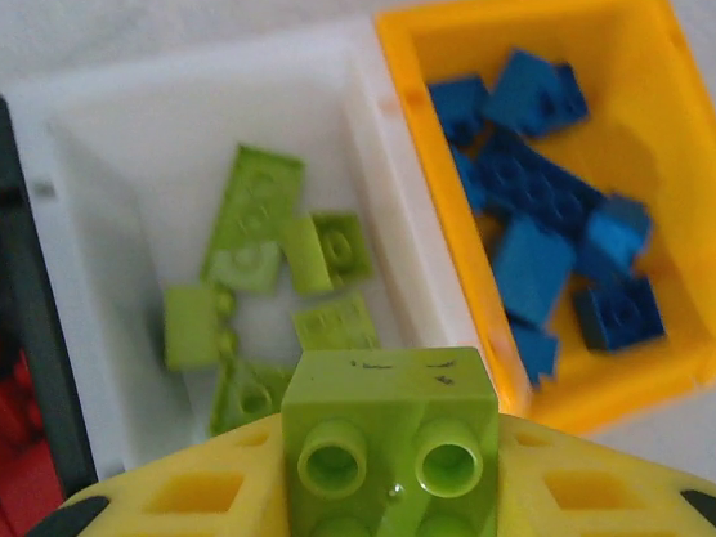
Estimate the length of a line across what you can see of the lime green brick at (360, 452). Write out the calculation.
Physical size ≈ 3.2 cm
Edge pixels: (283, 452), (499, 452)
Size in the image = 499 − 283 = 216 px
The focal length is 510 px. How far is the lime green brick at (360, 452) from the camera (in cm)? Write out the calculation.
Depth = focal length × physical size / size in the image = 510 × 3.2 / 216 = 7.6 cm
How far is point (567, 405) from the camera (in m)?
0.202
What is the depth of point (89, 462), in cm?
14.3
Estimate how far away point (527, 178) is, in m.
0.234
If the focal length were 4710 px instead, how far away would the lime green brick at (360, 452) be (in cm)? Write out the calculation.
Depth = focal length × physical size / size in the image = 4710 × 3.2 / 216 = 69.8 cm
